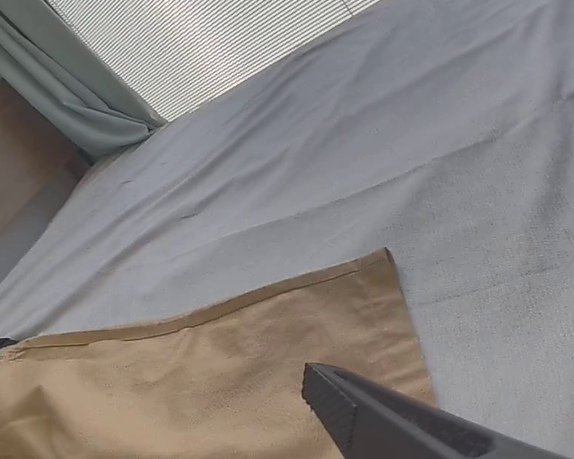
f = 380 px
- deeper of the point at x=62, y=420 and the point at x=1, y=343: the point at x=1, y=343
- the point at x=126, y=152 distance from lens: 1113 mm
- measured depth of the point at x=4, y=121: 973 mm
